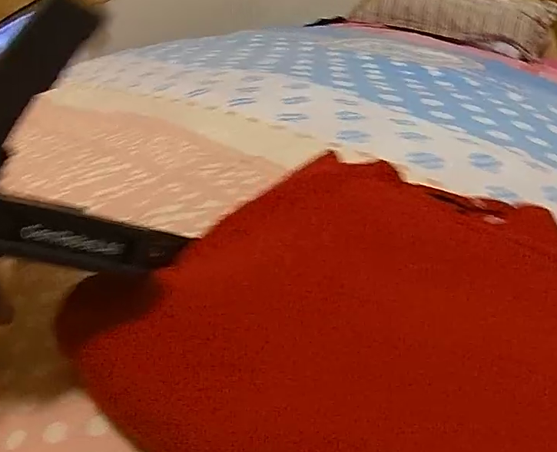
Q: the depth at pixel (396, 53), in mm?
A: 975
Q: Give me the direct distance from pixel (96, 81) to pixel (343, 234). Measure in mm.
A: 615
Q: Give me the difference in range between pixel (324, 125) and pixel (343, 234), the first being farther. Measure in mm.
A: 228
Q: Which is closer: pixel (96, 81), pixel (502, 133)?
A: pixel (502, 133)
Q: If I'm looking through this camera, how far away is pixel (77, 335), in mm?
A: 171
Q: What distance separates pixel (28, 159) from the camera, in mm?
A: 418
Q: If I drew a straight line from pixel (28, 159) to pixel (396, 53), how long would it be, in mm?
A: 797
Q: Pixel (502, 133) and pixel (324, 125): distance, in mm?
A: 221
